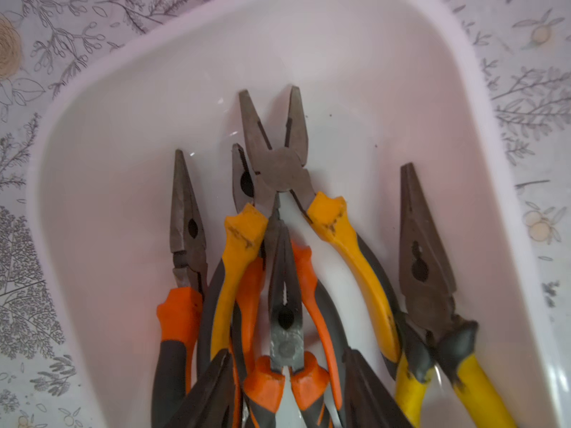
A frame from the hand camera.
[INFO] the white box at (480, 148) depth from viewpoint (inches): 3
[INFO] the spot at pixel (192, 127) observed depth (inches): 5
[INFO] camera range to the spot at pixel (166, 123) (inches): 5
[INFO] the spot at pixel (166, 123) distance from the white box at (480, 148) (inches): 5
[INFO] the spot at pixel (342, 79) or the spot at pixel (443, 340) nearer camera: spot at pixel (443, 340)
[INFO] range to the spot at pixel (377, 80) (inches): 4
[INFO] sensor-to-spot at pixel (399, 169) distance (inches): 4
